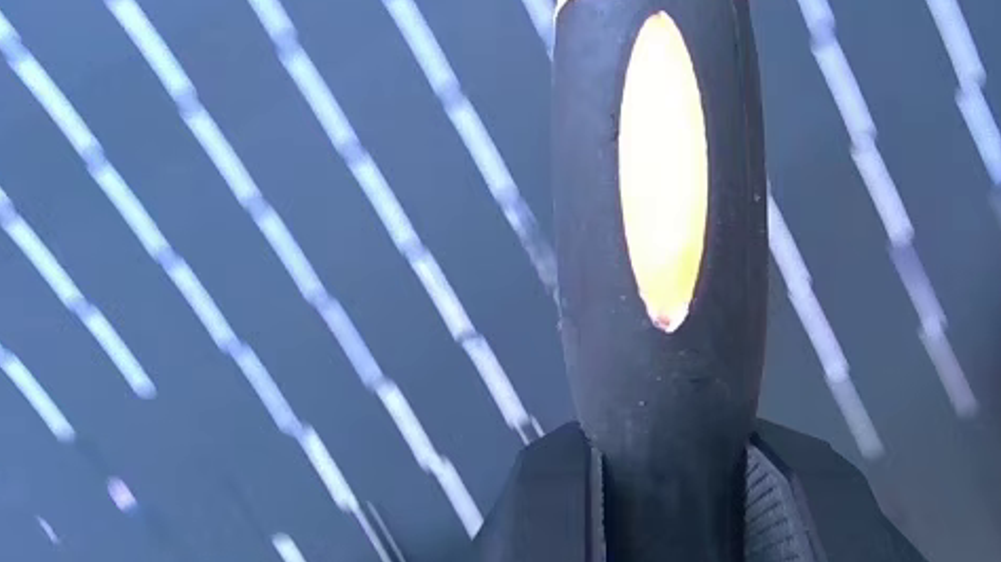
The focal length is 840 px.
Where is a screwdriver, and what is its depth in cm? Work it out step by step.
Position in the image: (659, 279)
Opposite edges: (572, 396), (758, 387)
Span in pixels = √((758 − 572)² + (396 − 387)²) = 186 px
Physical span ≈ 1.9 cm
Distance = focal length × physical span / span in pixels = 840 × 1.9 / 186 = 8.6 cm
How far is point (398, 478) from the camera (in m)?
0.171
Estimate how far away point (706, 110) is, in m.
0.078
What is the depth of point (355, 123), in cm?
14.8
